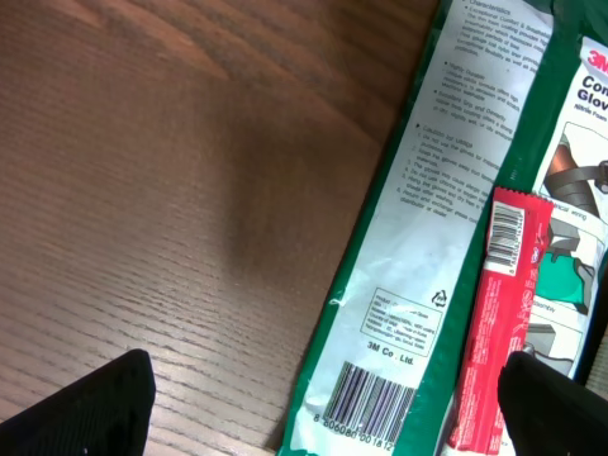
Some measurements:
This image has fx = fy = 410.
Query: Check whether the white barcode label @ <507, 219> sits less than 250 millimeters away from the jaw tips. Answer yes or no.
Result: yes
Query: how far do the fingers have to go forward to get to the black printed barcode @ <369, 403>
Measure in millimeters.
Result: Something like 65 millimeters.
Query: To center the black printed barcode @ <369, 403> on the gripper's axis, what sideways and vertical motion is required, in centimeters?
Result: You'd move 2.2 centimeters to the right and 8.5 centimeters down.
